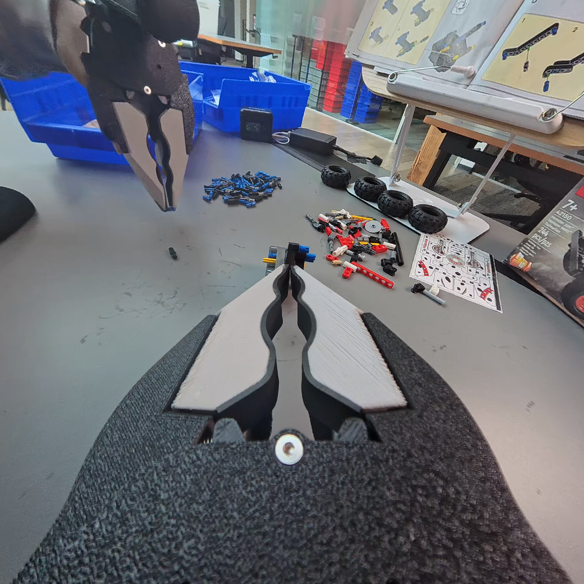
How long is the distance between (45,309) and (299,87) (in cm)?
74.8

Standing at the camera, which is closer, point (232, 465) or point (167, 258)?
point (232, 465)

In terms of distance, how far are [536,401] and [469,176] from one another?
3771 millimetres

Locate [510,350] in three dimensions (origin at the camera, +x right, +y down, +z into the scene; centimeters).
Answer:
(21.4, 5.8, 24.0)

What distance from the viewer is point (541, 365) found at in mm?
233

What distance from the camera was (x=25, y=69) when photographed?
0.811ft

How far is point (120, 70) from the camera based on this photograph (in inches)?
8.48

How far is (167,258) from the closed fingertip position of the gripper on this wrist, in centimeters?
17.7

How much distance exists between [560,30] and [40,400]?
567 mm

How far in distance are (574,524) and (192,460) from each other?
24.3 cm

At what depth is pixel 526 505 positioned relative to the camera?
0.153 meters

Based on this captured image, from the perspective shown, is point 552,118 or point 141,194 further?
point 141,194

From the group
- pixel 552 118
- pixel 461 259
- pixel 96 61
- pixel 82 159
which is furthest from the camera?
pixel 82 159

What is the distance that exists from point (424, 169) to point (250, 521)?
9.284 feet

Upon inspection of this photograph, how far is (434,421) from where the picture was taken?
2.39 inches

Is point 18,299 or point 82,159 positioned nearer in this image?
point 18,299

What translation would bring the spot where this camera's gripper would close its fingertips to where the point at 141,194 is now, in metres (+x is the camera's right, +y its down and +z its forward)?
(-0.214, -0.125, 0.196)

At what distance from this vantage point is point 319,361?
77mm

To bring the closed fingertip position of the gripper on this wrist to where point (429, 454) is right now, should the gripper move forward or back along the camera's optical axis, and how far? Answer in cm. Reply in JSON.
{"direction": "back", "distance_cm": 9.8}

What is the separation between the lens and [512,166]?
130.3 centimetres

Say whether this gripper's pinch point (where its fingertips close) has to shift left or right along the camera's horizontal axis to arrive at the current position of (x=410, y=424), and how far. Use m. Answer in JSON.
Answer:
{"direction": "right", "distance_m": 0.029}

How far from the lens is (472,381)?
21.1 cm

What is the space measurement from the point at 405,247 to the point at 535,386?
20.5 cm

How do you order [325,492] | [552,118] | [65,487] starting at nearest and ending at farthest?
[325,492], [65,487], [552,118]

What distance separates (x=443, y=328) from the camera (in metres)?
0.250

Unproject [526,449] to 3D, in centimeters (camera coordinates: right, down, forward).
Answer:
(17.0, 11.4, 17.7)

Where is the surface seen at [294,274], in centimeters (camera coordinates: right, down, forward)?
(0.1, -0.9, 12.4)
